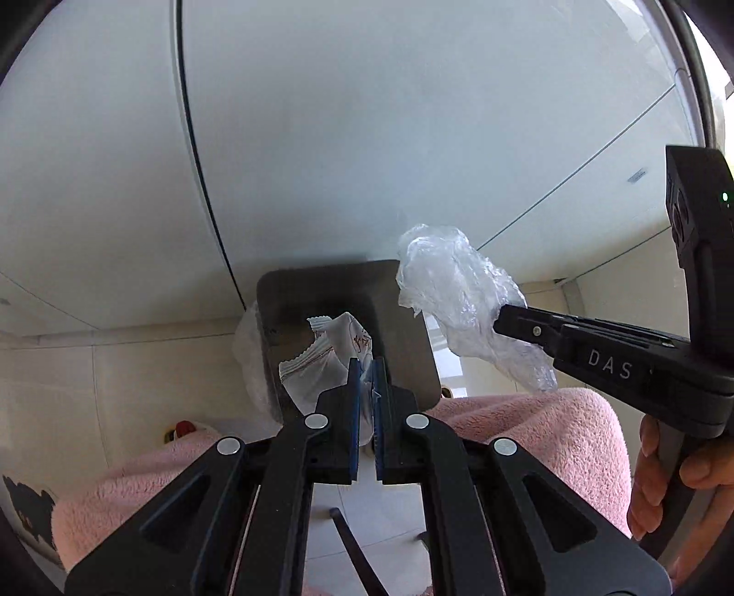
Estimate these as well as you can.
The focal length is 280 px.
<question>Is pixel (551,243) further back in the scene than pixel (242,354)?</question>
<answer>Yes</answer>
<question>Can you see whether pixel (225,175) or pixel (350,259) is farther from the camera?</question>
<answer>Pixel (350,259)</answer>
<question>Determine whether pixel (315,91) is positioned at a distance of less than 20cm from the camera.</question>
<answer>Yes</answer>
